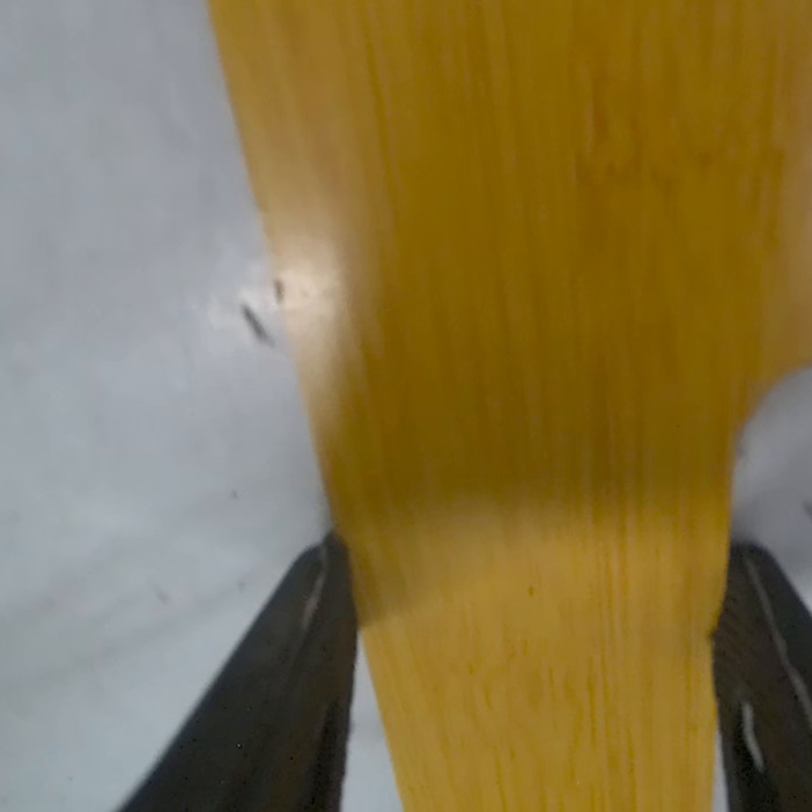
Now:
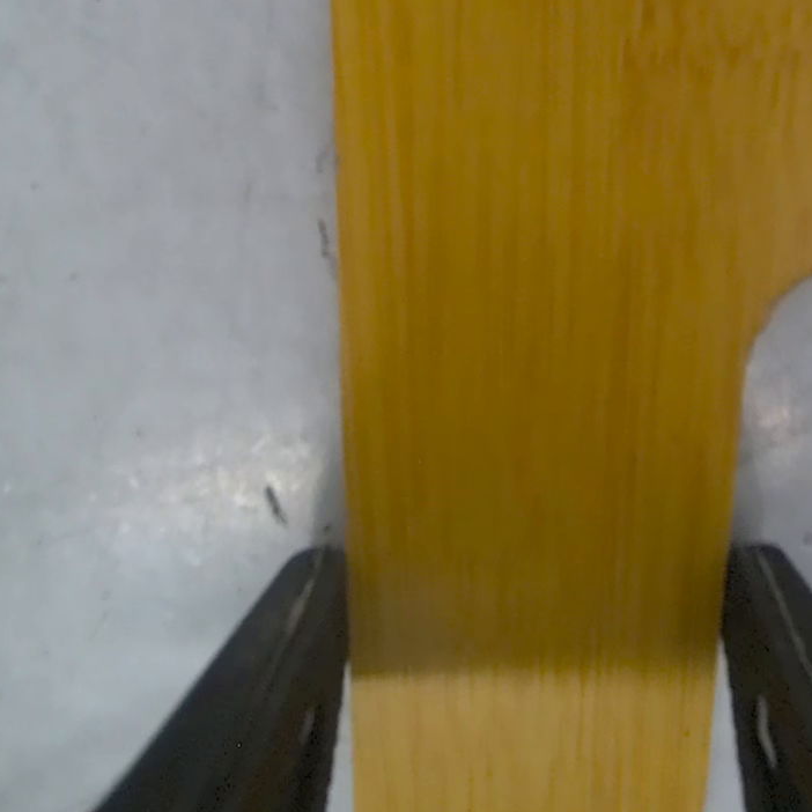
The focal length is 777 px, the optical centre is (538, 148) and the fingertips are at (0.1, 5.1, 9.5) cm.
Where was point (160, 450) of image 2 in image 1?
[121, 276]
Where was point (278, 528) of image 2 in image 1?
[263, 349]
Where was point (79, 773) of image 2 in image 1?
[118, 579]
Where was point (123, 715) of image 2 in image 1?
[146, 530]
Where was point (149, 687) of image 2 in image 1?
[165, 505]
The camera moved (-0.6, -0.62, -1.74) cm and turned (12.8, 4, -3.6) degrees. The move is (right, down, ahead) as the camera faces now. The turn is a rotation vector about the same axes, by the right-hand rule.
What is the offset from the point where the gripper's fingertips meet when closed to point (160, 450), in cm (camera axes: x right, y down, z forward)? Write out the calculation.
In image 1: (121, 276)
Lens distortion: small
Corrected for the turn = (121, 276) rotated by (-12.8, -4, 3.6) degrees = (5, 442)
Disparity in x = 5 - 160 = -155 px
Pixels from centre = 5 - 538 = -533 px
Depth = (focal length * move right - pixels from centre * move ahead) / disparity = (777 * (-0.6) - (-533) * (-1.74)) / (-155) = (-466.2 - 927.42) / (-155) = -1393.62 / (-155) = 9.0 cm
Right of the camera ≈ -4.4 cm
Down from the camera ≈ 3.3 cm
From the fingertips = (right, down, depth) - fingertips = (-4.4, 3.3, 9.0) - (0.1, 5.1, 9.5) = (-4.5, -1.8, -0.5) cm
Between the fingers? no
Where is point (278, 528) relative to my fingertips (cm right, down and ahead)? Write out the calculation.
In image 1: (263, 349)
Lens distortion: small
Corrected for the turn = (263, 349) rotated by (-12.8, -4, 3.6) degrees = (153, 536)
Disparity in x = 153 - 278 = -125 px
Pixels from centre = 153 - 538 = -385 px
Depth = (focal length * move right - pixels from centre * move ahead) / disparity = (777 * (-0.6) - (-385) * (-1.74)) / (-125) = (-466.2 - 669.9) / (-125) = -1136.1 / (-125) = 9.1 cm
Right of the camera ≈ -3.1 cm
Down from the camera ≈ 4.2 cm
From the fingertips = (right, down, depth) - fingertips = (-3.1, 4.2, 9.1) - (0.1, 5.1, 9.5) = (-3.2, -0.9, -0.4) cm
Between the fingers? maybe
